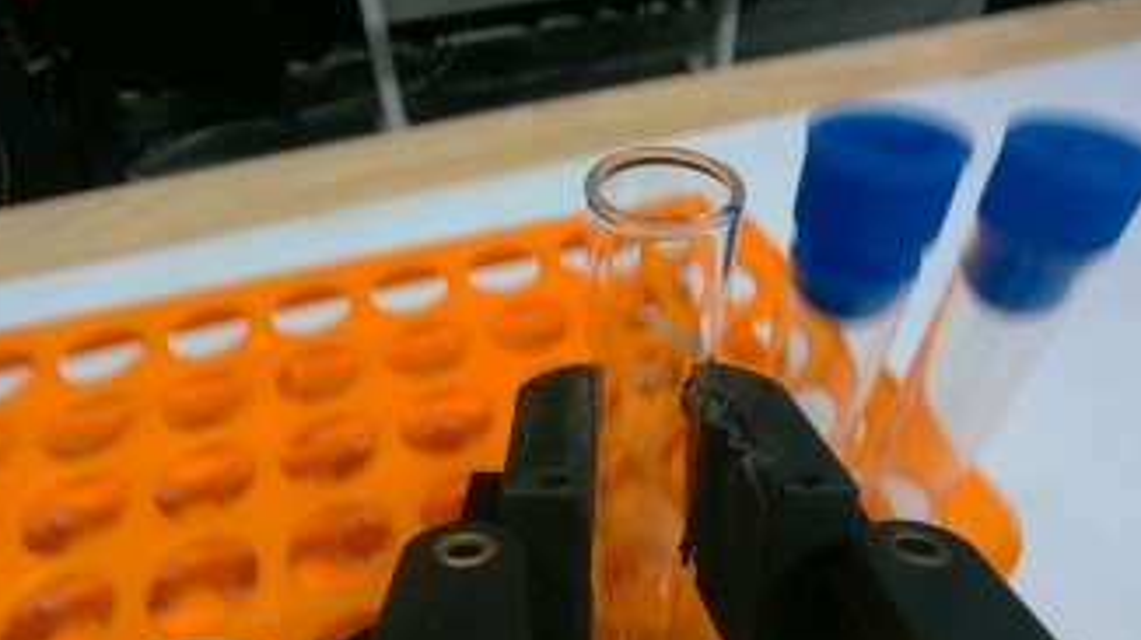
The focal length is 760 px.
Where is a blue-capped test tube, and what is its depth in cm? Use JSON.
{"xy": [887, 152], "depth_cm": 7.5}
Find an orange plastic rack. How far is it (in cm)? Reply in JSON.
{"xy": [138, 480], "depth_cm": 14.0}
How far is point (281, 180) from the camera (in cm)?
34.8
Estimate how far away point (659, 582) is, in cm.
9.0
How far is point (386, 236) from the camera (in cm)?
28.0
